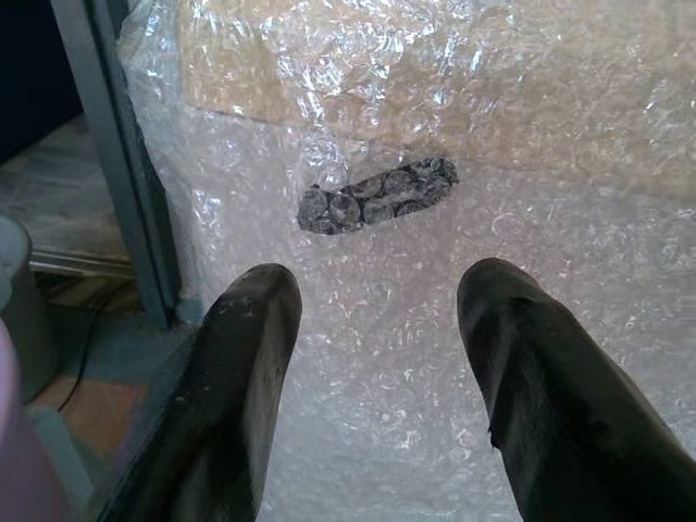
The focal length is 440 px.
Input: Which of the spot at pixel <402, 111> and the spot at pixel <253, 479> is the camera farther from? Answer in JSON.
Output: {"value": "spot at pixel <402, 111>"}
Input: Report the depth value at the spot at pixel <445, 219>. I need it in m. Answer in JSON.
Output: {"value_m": 0.148}
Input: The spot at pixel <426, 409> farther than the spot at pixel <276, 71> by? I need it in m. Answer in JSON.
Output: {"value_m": 0.053}
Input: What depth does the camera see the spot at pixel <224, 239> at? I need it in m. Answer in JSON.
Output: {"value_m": 0.176}
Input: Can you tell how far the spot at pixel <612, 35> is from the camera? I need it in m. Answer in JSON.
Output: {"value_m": 0.118}
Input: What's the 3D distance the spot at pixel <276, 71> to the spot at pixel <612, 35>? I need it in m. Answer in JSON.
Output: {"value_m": 0.094}
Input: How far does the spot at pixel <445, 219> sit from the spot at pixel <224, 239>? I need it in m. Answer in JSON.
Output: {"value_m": 0.086}
